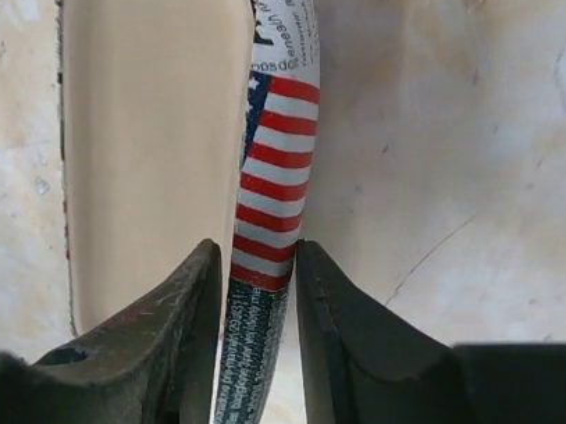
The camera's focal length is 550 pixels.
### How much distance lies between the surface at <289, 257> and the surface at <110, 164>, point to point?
The straight-line distance between the surface at <289, 257> and the surface at <110, 164> is 0.075 m.

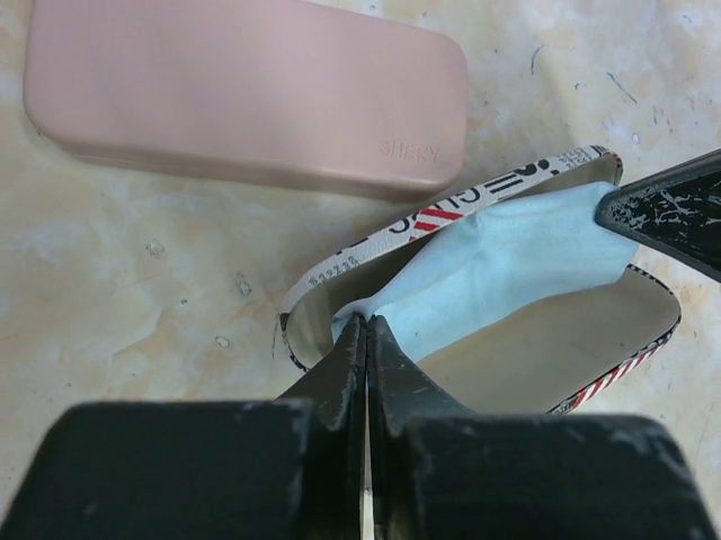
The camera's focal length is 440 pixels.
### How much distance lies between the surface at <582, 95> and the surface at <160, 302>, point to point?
The straight-line distance between the surface at <582, 95> and the surface at <160, 302> is 0.234 m.

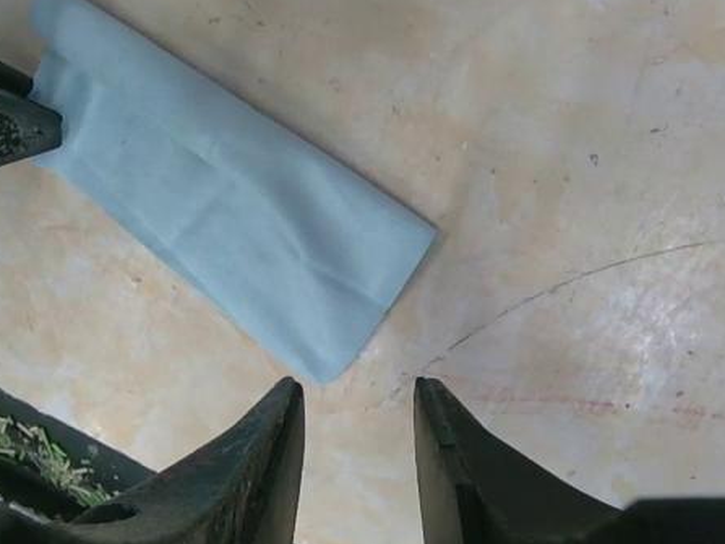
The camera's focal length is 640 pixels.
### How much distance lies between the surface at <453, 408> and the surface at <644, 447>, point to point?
The straight-line distance between the surface at <453, 408> and the surface at <644, 447> is 0.098 m.

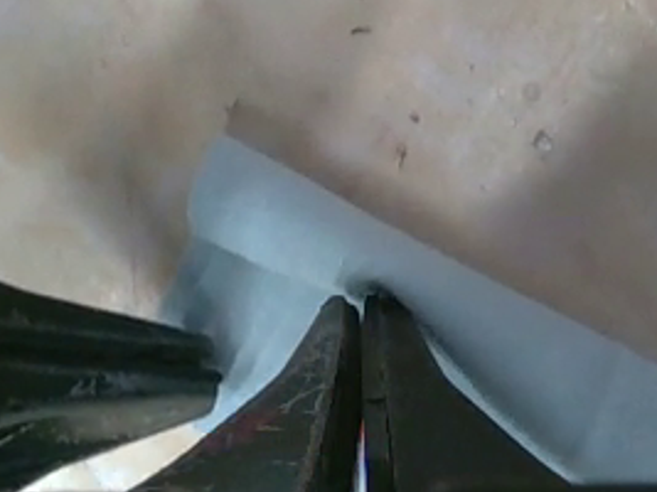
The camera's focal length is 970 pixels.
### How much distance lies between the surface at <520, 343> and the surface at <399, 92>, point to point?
The straight-line distance between the surface at <520, 343> and the surface at <399, 92> is 0.042 m.

